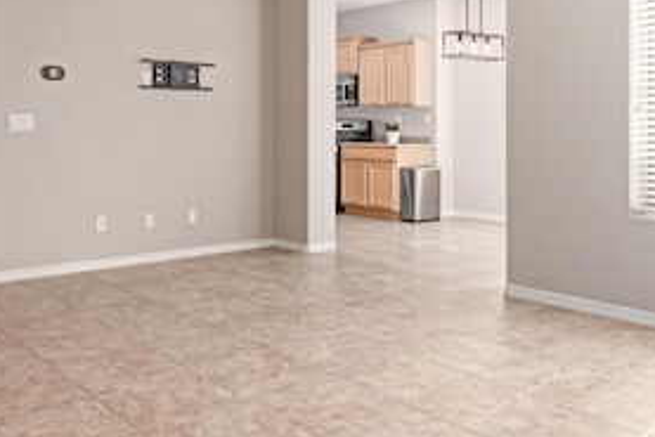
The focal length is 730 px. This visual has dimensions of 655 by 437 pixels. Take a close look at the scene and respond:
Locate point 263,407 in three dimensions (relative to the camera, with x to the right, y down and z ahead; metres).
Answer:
(-0.26, 0.76, 3.11)

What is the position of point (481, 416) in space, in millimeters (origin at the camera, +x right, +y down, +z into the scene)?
(610, 773, 3005)

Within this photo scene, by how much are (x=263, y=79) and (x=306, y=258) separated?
181 cm

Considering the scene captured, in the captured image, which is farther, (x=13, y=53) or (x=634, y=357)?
(x=13, y=53)

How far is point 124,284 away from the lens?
5.40m

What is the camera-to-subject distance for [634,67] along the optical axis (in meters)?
4.18

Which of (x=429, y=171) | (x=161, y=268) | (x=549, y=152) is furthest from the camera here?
(x=429, y=171)

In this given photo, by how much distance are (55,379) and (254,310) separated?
4.87ft

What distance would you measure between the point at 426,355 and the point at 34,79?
3691 millimetres

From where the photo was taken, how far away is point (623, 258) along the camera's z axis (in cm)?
435

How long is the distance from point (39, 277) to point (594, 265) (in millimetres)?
3977

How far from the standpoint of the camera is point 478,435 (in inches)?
111

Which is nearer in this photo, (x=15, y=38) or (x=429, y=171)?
(x=15, y=38)

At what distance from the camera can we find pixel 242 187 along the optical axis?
22.6 feet

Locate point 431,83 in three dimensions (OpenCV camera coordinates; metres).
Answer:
(1.37, -1.79, 9.43)

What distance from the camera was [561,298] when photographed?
4.69 m

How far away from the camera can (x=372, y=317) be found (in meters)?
4.54

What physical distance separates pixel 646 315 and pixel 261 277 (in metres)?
2.72

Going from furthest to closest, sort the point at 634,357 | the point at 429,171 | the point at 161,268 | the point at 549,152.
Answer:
the point at 429,171 > the point at 161,268 > the point at 549,152 > the point at 634,357

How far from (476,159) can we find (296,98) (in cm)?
350

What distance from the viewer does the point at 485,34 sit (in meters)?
8.24

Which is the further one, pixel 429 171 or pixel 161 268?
pixel 429 171

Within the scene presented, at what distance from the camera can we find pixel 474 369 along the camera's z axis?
3563 mm
